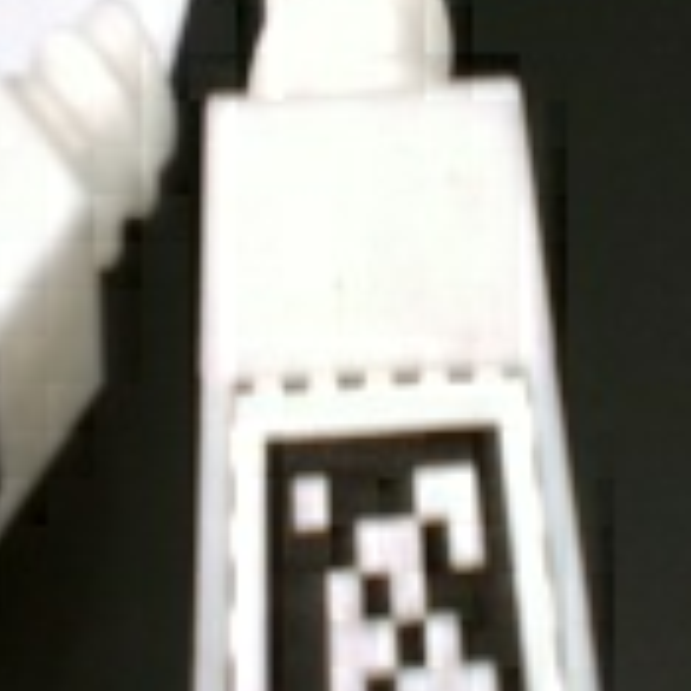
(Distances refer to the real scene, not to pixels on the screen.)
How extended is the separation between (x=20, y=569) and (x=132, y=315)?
0.113 ft

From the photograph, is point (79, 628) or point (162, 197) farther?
point (162, 197)

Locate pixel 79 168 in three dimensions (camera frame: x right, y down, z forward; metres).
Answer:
(-0.044, -0.016, 0.155)

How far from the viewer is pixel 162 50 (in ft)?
0.65

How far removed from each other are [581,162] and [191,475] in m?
0.10

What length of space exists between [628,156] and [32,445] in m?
0.13

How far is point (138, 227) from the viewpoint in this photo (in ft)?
0.60

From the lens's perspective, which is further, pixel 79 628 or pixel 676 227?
pixel 676 227

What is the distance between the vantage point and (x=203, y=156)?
0.626 feet

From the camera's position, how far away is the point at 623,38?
0.23m

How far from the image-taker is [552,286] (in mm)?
196

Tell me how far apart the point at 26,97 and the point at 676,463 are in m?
0.13

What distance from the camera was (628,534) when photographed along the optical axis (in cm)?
18.0

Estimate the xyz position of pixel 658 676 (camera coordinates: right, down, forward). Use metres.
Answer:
(0.057, 0.034, 0.171)

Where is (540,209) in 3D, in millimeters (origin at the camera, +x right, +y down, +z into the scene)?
(42, -17, 203)

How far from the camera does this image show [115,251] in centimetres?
16.6

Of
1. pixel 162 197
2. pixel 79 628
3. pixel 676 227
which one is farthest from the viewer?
pixel 676 227

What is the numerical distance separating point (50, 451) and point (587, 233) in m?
0.11

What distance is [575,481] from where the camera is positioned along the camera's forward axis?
0.595 feet

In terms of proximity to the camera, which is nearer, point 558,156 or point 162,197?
point 162,197

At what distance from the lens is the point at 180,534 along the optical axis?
162mm

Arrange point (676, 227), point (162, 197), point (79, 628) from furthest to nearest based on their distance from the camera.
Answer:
1. point (676, 227)
2. point (162, 197)
3. point (79, 628)
